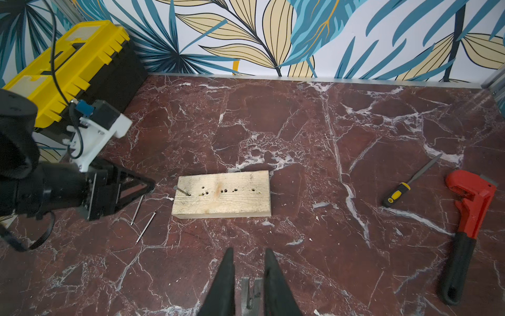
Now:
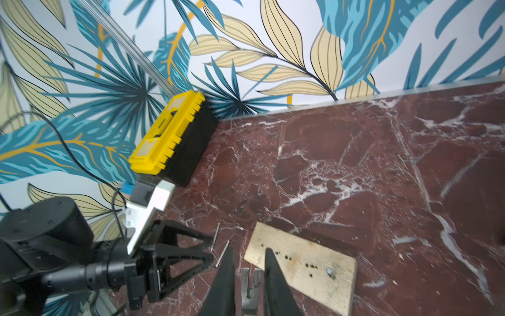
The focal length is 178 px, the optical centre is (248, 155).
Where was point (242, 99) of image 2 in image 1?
[181, 51]
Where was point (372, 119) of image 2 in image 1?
[308, 100]
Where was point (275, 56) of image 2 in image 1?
[225, 7]
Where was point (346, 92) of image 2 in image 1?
[290, 69]
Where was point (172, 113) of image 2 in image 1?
[75, 45]
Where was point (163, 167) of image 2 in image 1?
[58, 118]
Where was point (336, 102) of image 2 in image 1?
[280, 77]
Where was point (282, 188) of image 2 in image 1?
[220, 157]
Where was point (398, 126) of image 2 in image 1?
[328, 109]
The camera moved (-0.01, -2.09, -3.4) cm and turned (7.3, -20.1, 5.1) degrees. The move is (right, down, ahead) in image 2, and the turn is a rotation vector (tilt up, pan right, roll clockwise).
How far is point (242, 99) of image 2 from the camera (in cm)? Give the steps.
Match in image 1: (181, 51)
Lens distortion: small, but non-square pixels can throw off triangulation
Estimated depth: about 72.4 cm
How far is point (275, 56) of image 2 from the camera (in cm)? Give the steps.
Match in image 1: (225, 7)
Lens distortion: small, but non-square pixels can throw off triangulation
Estimated depth: about 54.0 cm
